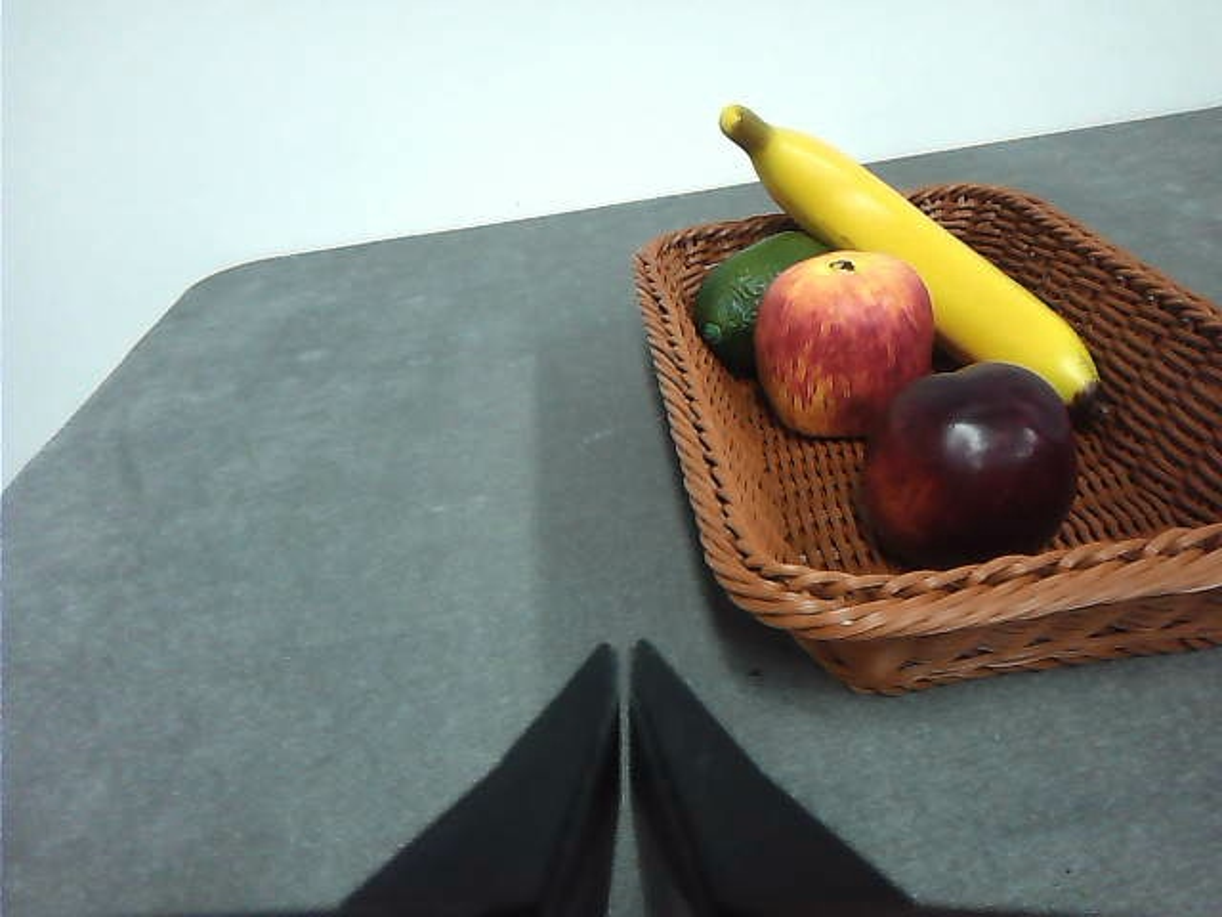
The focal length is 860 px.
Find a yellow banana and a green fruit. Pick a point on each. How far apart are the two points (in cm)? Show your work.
Yellow banana: pixel (917, 251), depth ≈ 37.3 cm
Green fruit: pixel (745, 295), depth ≈ 37.9 cm
Gap in the image plane ≈ 7.5 cm
Depth gap = 37.9 - 37.3 = 0.6 cm
Straight-line distance = sqrt(gap in the image plane^2 + depth gap^2) = sqrt(7.5^2 + 0.6^2) = 7.5 cm
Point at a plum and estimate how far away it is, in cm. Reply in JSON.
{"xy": [969, 465], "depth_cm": 25.1}
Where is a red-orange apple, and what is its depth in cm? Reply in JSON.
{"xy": [841, 342], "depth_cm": 31.9}
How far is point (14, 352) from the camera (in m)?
0.716
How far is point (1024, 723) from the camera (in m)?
0.246
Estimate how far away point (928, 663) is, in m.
0.242
